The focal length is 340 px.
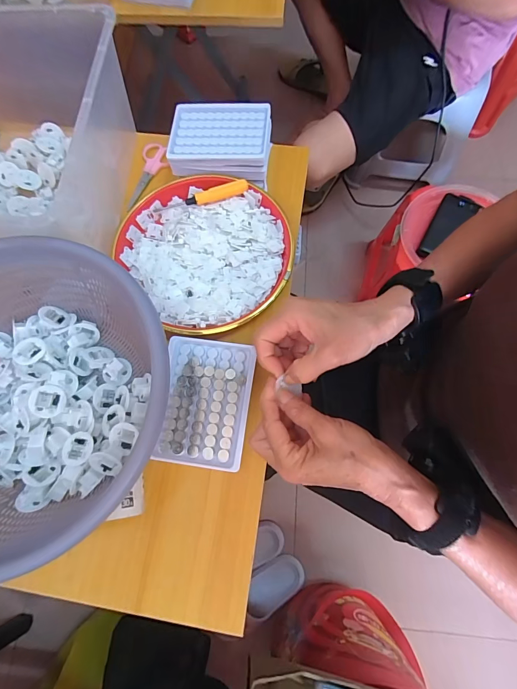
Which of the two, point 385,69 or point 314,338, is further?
point 385,69

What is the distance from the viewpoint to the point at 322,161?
697mm

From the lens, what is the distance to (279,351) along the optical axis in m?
0.321

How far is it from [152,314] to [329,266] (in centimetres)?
74.7

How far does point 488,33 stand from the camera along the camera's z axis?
647mm

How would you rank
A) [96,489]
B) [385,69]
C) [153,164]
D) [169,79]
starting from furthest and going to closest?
1. [169,79]
2. [385,69]
3. [153,164]
4. [96,489]

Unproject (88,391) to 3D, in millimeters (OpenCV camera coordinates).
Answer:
(-187, 52, 377)

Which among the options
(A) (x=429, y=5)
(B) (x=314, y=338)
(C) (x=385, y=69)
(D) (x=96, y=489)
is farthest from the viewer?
(C) (x=385, y=69)

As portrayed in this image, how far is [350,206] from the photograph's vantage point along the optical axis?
102.0 cm

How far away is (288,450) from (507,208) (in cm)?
30.2

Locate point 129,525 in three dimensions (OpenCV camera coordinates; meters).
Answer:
(-0.133, 0.186, 0.353)

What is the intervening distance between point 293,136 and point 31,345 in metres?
1.015

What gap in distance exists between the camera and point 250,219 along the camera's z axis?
434 mm

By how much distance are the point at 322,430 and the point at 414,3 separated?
814mm

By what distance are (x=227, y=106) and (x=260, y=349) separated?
1.229 feet

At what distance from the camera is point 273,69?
1141 mm

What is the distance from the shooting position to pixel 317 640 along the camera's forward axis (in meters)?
0.539

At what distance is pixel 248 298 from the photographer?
0.414 meters

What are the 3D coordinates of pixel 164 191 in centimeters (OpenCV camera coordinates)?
(-12.4, -20.2, 45.4)

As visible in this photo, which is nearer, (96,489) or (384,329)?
(384,329)

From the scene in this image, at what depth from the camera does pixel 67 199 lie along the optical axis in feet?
1.459

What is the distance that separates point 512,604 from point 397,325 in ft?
0.726

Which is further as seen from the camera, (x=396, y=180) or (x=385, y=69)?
(x=396, y=180)
